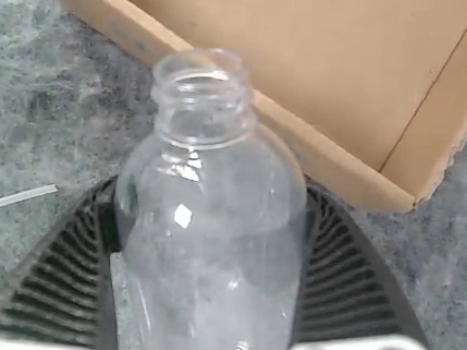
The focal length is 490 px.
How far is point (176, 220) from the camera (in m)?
0.116
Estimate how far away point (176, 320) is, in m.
0.123
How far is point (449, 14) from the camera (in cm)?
23.1
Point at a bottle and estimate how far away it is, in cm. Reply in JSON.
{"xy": [210, 191], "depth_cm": 11.6}
